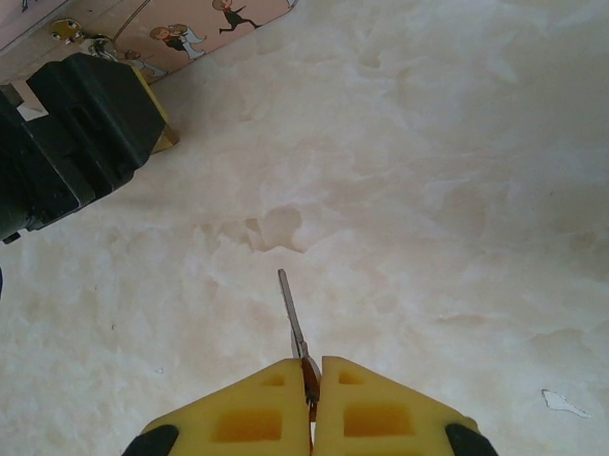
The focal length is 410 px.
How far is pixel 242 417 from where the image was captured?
0.07 m

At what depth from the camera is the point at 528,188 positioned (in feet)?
0.59

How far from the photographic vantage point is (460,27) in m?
0.20

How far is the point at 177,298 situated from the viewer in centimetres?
27.3

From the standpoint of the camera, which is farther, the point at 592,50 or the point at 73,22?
the point at 73,22

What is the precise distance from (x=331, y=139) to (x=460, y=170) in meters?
0.07

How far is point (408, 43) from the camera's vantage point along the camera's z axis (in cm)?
21.5

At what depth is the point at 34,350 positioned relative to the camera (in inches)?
13.61

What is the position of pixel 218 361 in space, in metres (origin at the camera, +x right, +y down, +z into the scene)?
(-0.053, 0.082, 0.251)

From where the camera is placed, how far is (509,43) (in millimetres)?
191

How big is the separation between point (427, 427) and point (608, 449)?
0.15m

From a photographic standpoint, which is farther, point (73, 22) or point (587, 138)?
point (73, 22)

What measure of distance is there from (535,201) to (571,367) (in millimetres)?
71

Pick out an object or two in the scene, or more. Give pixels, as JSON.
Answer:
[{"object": "key", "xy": [291, 322]}]

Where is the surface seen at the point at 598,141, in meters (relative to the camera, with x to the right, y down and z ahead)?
(0.124, -0.037, 0.170)

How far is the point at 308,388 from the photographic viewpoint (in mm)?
77

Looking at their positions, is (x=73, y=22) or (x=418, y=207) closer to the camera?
(x=418, y=207)

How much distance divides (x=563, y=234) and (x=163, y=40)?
0.26m
